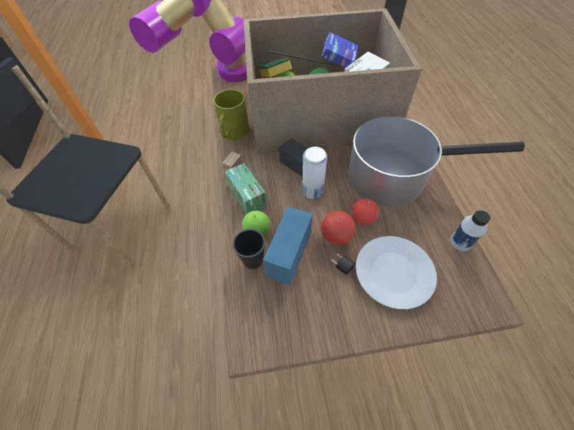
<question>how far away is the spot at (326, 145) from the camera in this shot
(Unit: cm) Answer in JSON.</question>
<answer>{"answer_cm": 91.1}</answer>
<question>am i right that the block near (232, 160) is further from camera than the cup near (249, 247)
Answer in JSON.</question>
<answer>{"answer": true}</answer>
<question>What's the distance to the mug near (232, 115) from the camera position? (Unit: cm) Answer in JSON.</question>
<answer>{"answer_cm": 87.2}</answer>
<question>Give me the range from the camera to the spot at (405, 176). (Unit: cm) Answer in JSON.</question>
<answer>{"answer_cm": 70.0}</answer>
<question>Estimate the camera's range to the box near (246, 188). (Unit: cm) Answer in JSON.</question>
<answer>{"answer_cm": 76.4}</answer>
